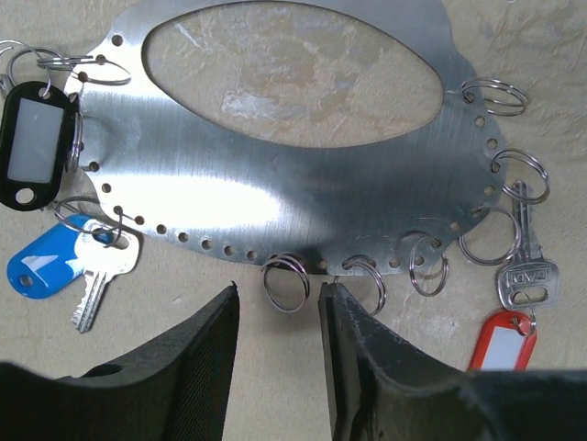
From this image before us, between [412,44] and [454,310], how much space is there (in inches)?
4.22

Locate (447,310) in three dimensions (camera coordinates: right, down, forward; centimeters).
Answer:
(6.4, 3.8, 16.2)

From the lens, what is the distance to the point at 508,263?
6.15 inches

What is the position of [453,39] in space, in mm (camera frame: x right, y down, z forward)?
(60, -67, 144)

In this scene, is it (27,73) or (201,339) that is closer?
(201,339)

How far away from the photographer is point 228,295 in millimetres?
127

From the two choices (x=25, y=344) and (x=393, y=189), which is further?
(x=25, y=344)

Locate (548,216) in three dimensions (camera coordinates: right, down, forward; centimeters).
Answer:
(10.2, -0.2, 15.2)

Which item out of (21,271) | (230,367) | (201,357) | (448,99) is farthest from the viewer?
(21,271)

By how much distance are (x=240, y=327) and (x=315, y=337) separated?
0.107 feet

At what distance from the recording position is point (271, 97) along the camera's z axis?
0.153 metres

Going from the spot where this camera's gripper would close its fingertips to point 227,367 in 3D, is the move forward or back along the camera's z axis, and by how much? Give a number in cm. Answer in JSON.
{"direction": "back", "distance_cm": 3.2}

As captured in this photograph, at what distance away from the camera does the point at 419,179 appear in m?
0.153

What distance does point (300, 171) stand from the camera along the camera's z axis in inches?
6.17

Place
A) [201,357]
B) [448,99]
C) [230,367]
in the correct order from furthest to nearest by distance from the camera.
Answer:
[448,99]
[230,367]
[201,357]

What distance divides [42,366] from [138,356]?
136mm

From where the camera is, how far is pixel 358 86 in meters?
0.150

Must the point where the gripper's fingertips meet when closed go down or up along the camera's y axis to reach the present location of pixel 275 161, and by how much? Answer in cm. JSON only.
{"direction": "up", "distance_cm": 4.9}

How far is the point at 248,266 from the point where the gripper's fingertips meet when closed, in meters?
0.025

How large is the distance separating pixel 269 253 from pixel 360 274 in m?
0.039

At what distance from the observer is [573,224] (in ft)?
0.498

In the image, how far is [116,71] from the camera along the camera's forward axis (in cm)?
15.6

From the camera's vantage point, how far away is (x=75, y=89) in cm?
15.8

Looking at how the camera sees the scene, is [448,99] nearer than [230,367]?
No

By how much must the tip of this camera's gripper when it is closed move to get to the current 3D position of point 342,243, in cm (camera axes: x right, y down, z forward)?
(2.3, -1.6, 1.2)

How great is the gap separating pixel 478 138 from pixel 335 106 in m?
0.057

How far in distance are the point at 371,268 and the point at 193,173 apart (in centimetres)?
8.2
